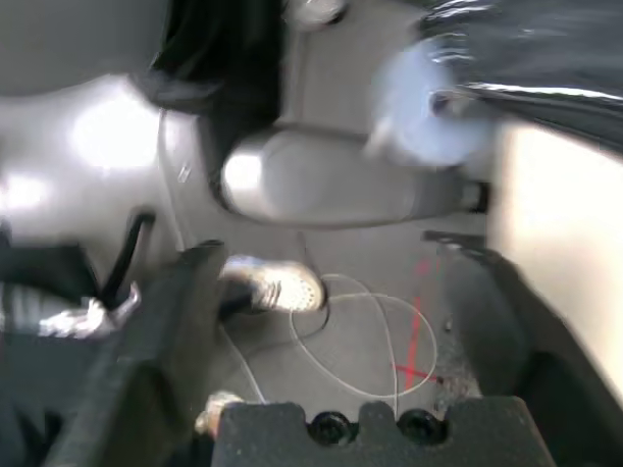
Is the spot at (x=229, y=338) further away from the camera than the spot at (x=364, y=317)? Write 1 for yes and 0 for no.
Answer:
1
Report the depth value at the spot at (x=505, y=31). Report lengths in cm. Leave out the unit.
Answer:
15.8
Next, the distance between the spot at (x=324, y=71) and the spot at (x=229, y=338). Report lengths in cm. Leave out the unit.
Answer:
75.6
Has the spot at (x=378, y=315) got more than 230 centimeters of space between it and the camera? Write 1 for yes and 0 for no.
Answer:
0
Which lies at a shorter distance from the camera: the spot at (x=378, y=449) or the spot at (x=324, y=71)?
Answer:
spot at (x=378, y=449)
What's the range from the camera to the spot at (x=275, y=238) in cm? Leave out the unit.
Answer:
104.9
